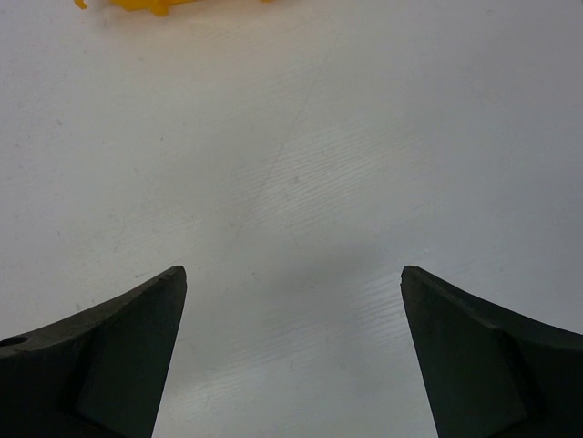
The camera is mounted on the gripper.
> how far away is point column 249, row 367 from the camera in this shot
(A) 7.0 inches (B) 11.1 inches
B
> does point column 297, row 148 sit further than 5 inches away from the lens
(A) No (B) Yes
B
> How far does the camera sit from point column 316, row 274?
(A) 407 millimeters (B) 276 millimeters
B
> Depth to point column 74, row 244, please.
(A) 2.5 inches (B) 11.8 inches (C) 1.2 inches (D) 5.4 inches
B
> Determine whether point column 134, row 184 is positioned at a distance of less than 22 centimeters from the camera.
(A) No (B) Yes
A
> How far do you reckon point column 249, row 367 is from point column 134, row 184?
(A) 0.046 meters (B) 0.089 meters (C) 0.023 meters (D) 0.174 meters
D
